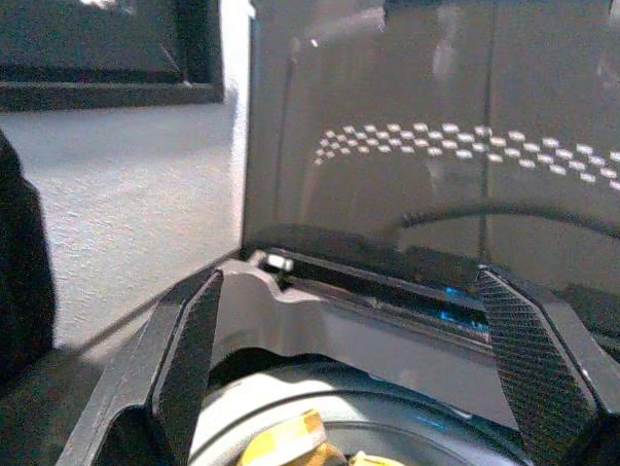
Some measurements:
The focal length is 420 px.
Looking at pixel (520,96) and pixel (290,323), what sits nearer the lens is pixel (520,96).
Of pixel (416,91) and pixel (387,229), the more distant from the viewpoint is pixel (387,229).
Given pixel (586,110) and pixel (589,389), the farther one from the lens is pixel (586,110).
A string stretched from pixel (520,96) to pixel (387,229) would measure 14.7 cm.
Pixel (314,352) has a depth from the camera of 42.2 cm.
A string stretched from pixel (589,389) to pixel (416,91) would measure 28.2 cm.
